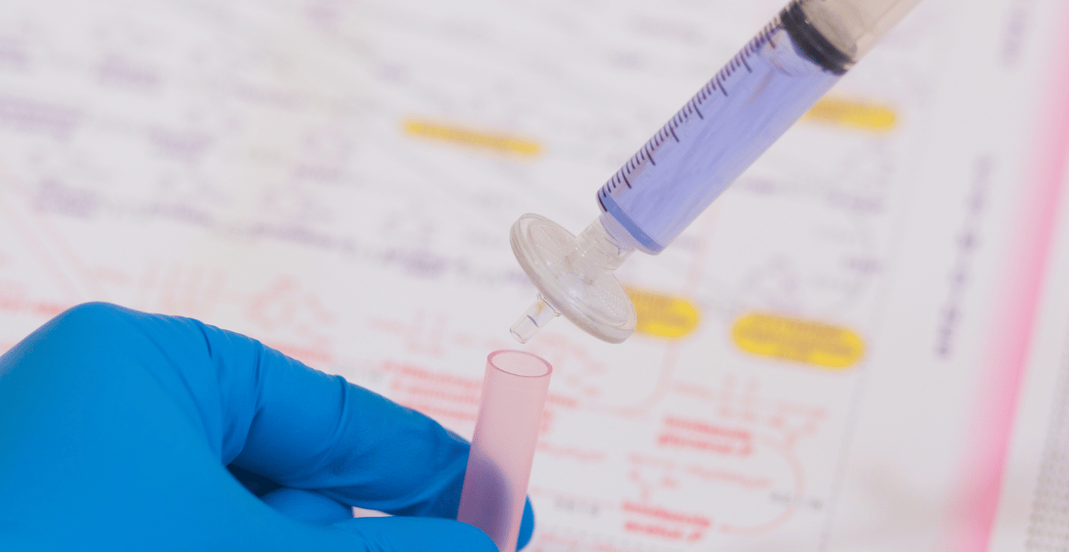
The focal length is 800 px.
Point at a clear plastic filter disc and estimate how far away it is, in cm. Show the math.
Pixel: (572, 279)
Opposite edges: (519, 219), (626, 338)
Size in pixels = √((626 − 519)² + (338 − 219)²) = 160 px
Physical size ≈ 2.7 cm
Depth = focal length × physical size ÷ size in pixels = 800 × 2.7 ÷ 160 = 13.5 cm
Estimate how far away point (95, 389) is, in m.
0.13
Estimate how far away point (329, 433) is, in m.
0.16
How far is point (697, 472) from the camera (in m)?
0.19
